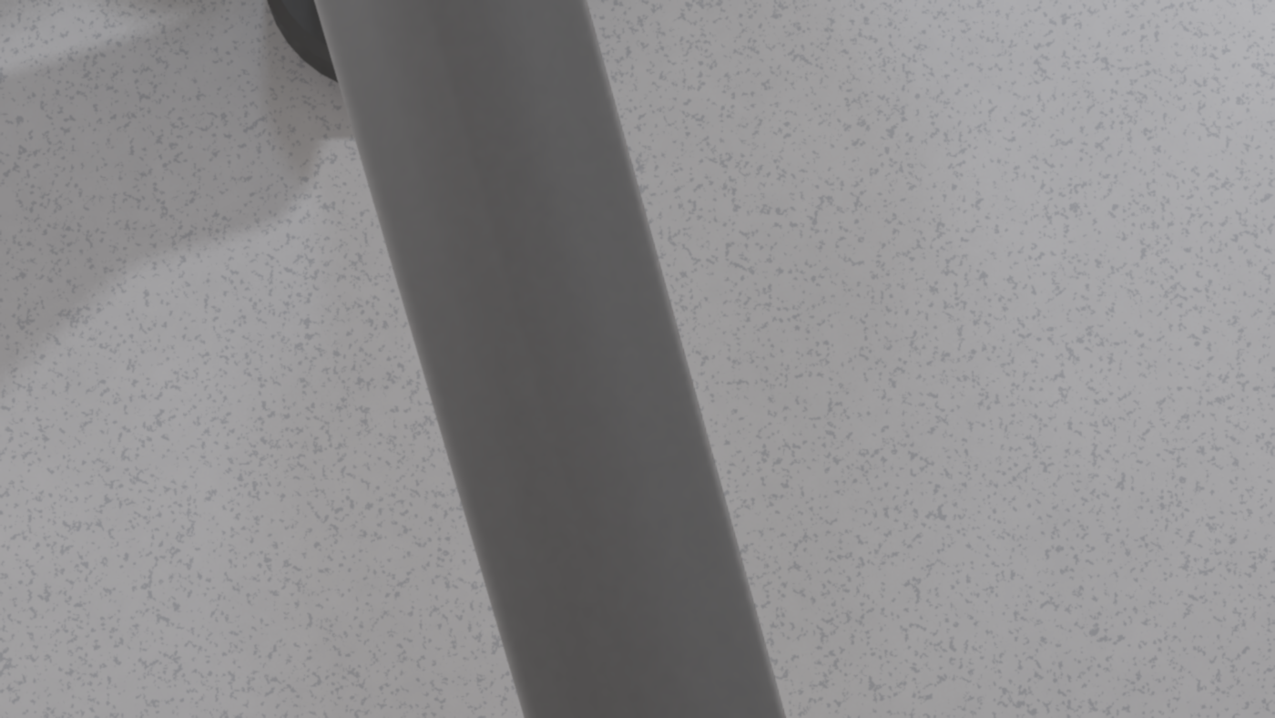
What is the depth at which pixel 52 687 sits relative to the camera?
1305 mm

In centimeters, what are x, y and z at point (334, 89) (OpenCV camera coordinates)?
(-10.1, -9.0, 133.7)

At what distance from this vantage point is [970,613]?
4.295ft

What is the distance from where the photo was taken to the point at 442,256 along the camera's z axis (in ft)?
2.502

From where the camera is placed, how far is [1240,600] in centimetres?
131.0

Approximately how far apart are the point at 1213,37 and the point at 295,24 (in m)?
0.307

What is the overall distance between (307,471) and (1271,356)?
12.62 inches

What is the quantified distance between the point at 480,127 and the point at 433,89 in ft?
0.037

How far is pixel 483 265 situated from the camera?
76.0 centimetres

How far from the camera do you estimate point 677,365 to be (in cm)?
78.0

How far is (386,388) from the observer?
4.333 feet

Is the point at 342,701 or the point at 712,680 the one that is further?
the point at 342,701

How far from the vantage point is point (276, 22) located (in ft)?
4.355

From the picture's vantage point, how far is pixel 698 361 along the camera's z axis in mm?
1322

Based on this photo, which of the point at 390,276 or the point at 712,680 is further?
the point at 390,276

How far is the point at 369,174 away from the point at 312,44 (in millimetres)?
538

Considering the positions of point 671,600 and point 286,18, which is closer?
point 671,600

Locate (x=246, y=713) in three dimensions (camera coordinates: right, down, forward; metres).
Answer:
(-0.127, 0.116, 1.303)

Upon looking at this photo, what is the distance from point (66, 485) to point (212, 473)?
0.048 meters

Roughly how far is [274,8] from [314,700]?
0.226m

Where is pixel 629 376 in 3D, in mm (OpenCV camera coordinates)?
(-1, 3, 769)
